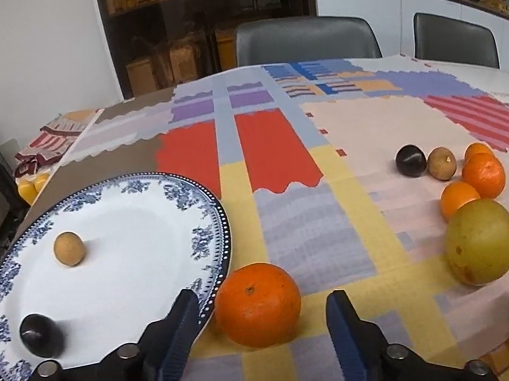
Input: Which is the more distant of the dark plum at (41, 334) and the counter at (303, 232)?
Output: Farther: the counter
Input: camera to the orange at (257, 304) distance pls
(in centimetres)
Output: Maybe 12.2cm.
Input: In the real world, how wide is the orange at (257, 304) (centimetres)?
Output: 3.9cm or so.
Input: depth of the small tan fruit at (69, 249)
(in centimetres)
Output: I'd estimate 17.9cm.
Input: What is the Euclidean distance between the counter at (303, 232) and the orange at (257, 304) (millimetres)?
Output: My estimate is 81mm.
